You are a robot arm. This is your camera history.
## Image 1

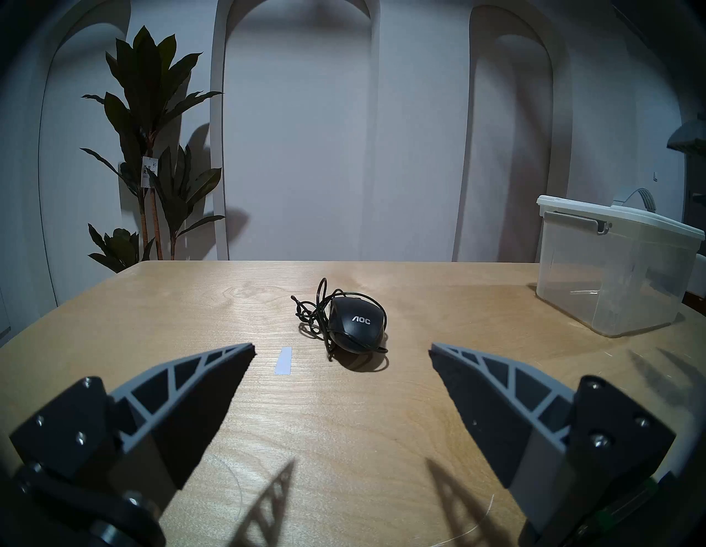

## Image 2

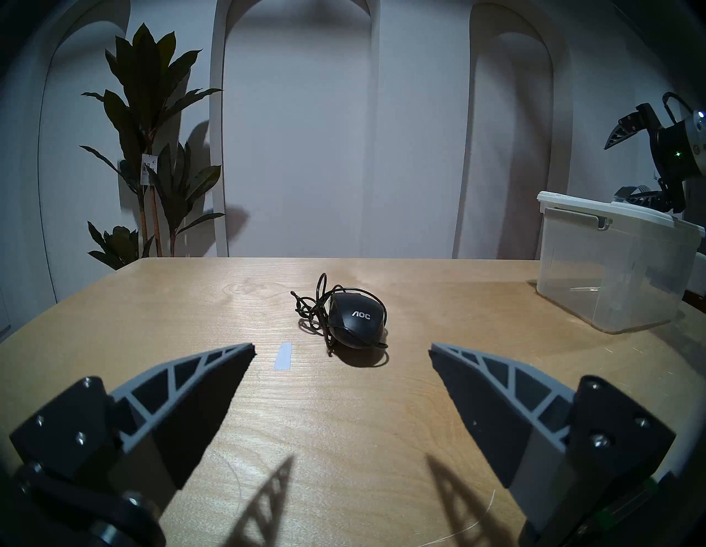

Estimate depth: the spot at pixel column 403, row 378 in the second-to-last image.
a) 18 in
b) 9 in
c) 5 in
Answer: b
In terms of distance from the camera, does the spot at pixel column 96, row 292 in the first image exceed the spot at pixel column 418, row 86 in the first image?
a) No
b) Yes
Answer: a
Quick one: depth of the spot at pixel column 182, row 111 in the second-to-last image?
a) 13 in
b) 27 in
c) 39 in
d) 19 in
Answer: c
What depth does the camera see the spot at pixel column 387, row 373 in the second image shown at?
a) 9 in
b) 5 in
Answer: a
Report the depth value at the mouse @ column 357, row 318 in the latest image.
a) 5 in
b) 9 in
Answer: b
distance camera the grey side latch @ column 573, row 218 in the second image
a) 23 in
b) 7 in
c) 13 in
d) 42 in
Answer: c
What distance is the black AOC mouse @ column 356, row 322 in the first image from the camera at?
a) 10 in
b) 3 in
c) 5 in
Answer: a
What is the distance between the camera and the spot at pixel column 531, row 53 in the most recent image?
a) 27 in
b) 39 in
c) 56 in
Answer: c
